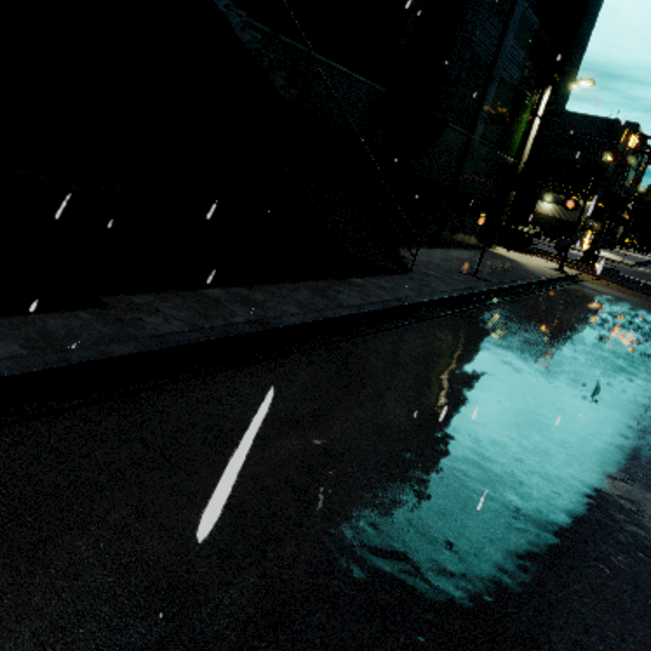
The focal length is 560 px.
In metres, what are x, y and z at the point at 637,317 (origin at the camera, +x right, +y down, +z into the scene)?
(12.21, -0.47, 23.14)

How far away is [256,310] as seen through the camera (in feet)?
29.9

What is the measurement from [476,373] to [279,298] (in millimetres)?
3736

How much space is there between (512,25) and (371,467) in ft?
73.1

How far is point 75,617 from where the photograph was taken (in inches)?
138

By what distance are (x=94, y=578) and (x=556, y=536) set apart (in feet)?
14.5

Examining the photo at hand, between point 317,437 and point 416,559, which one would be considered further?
point 317,437

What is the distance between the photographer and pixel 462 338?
484 inches

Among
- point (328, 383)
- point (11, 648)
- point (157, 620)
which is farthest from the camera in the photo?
point (328, 383)

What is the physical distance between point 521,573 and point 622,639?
2.62 feet

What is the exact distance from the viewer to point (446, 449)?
23.3 feet

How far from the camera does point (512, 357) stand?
1201 centimetres

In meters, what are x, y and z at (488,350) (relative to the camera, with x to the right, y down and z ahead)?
(3.31, 0.45, 11.97)

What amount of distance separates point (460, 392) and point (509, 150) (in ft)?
74.9

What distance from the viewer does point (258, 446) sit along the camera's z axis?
19.3 feet

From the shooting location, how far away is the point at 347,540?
497 centimetres

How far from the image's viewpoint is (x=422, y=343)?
11059mm

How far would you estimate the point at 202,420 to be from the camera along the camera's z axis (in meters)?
6.00

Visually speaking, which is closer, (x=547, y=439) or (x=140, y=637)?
(x=140, y=637)

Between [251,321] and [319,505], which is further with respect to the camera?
[251,321]

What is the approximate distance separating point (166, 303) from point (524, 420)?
5.63m

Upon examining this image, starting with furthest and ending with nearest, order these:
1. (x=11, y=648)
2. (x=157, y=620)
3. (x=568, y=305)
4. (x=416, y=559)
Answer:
(x=568, y=305) > (x=416, y=559) > (x=157, y=620) > (x=11, y=648)

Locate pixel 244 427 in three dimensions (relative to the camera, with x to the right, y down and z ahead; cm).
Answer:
(-90, 106, 614)
